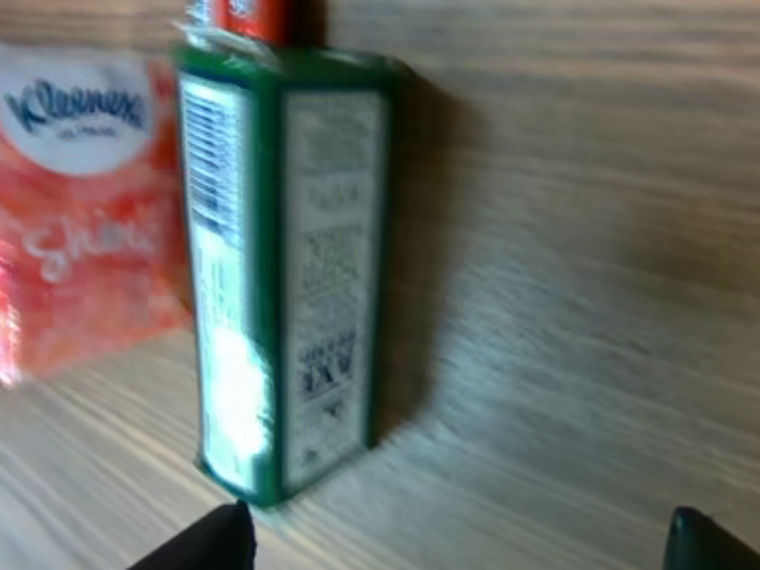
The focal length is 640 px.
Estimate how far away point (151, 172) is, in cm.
15.7
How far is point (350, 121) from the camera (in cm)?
11.7
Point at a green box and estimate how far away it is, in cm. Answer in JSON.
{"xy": [287, 109], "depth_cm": 10.5}
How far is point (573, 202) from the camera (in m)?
0.11
